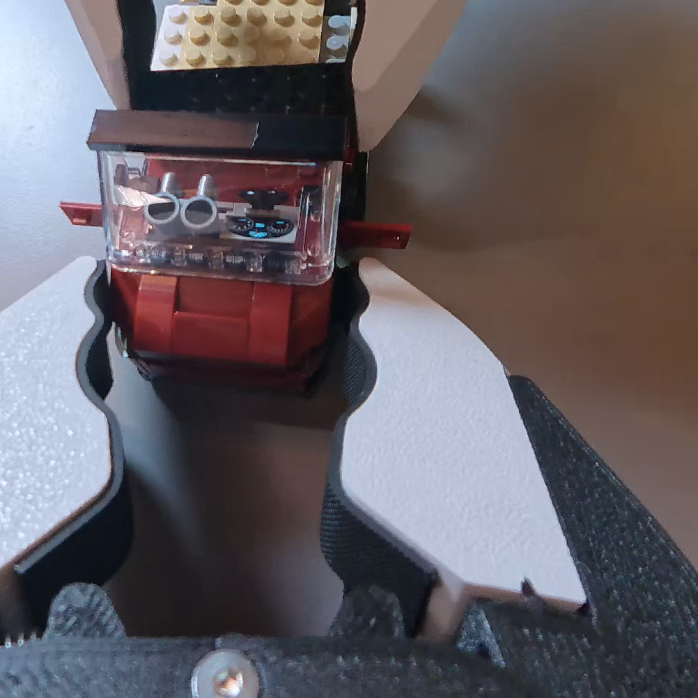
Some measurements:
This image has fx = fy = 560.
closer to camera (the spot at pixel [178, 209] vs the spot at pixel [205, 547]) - the spot at pixel [178, 209]
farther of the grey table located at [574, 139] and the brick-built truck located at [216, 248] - the grey table
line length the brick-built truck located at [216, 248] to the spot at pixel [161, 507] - 68 mm
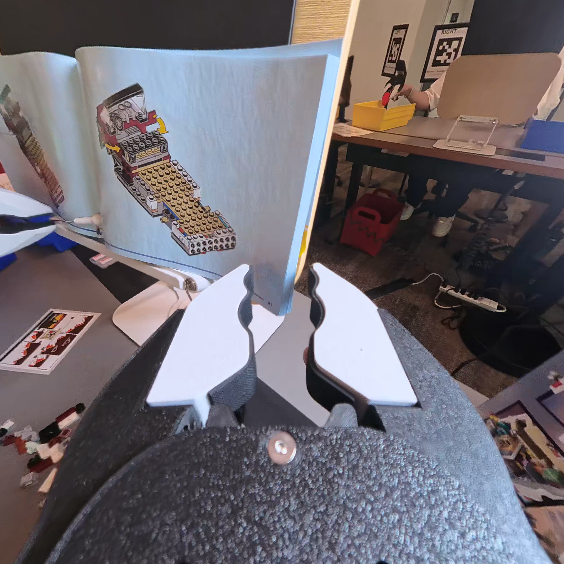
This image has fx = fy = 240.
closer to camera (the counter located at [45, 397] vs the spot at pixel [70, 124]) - the spot at pixel [70, 124]
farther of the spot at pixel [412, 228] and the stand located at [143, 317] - the spot at pixel [412, 228]
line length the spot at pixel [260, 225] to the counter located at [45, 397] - 339 mm
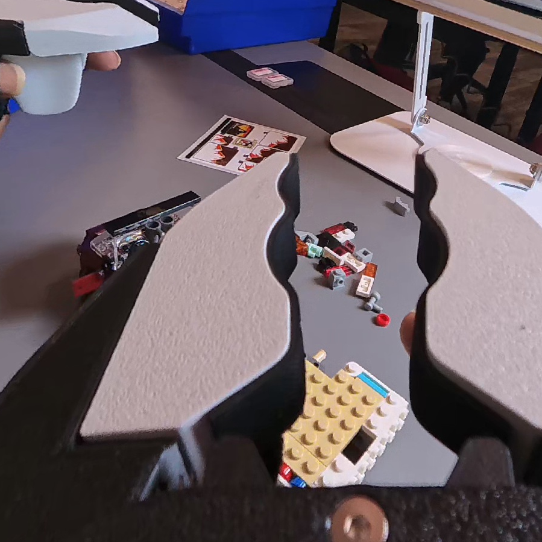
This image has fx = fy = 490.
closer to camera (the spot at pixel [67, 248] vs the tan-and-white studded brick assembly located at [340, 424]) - the tan-and-white studded brick assembly located at [340, 424]
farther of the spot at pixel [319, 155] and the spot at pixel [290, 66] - the spot at pixel [290, 66]
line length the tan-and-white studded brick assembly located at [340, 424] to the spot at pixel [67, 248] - 193 mm
